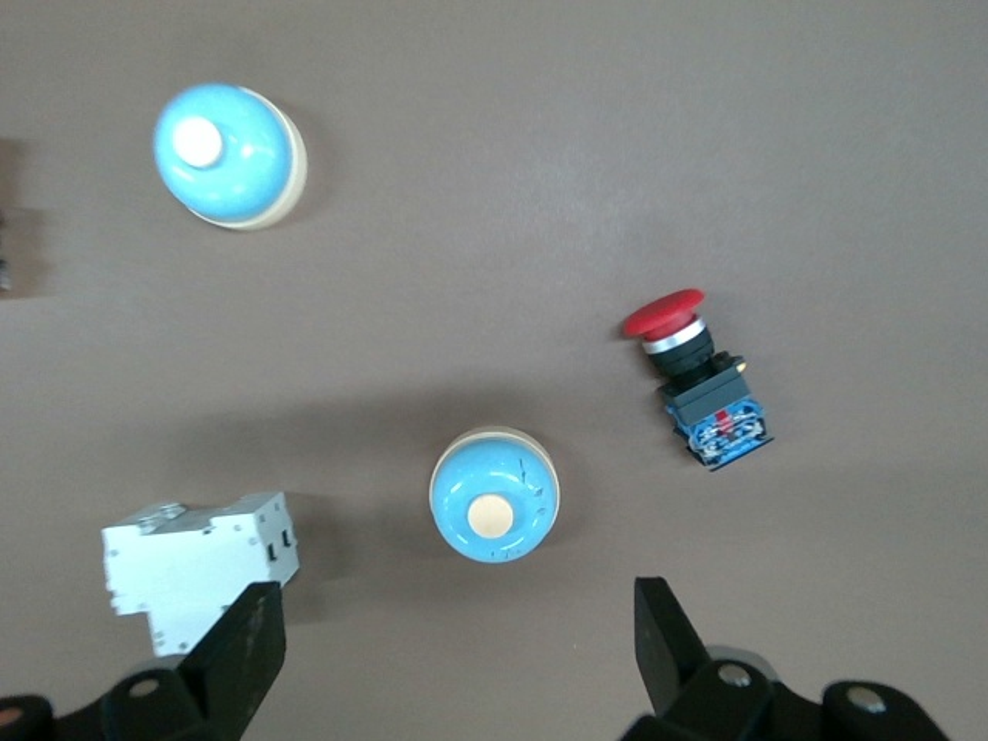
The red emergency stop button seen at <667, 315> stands 35 millimeters high.
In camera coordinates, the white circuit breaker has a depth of 275 millimeters.
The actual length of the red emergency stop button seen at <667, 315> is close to 36 millimeters.
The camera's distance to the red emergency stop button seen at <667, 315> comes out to 257 millimeters.
